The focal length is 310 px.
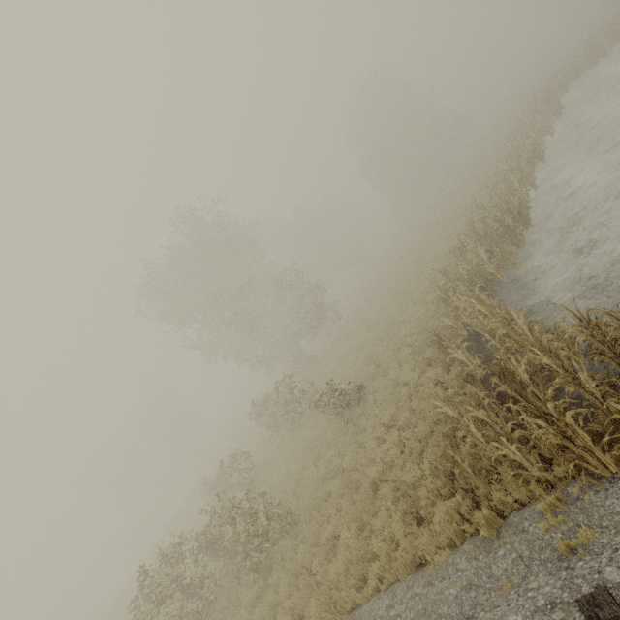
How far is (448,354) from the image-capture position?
11039 mm

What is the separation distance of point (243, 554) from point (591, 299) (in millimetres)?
13684

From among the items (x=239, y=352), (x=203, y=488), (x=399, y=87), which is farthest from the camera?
(x=399, y=87)

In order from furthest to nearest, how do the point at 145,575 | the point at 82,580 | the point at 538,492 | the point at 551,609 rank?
the point at 82,580 → the point at 145,575 → the point at 538,492 → the point at 551,609

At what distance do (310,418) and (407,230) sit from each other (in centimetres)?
3022

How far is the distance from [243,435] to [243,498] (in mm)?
20887

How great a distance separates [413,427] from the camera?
9922 mm

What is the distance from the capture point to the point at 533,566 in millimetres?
4676

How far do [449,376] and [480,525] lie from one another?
5414 mm

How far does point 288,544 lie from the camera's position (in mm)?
10375

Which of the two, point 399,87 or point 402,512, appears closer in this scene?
point 402,512

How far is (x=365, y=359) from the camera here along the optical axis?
16.7m

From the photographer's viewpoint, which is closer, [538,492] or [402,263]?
[538,492]

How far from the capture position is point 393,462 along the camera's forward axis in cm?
969

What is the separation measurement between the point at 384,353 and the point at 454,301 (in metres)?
5.40

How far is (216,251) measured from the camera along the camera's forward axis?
2494 cm

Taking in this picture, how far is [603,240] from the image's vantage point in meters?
9.66

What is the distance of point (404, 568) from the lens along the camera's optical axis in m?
6.66

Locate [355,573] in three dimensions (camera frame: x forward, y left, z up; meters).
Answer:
(7.47, -1.09, -6.36)

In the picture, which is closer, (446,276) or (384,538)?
(384,538)
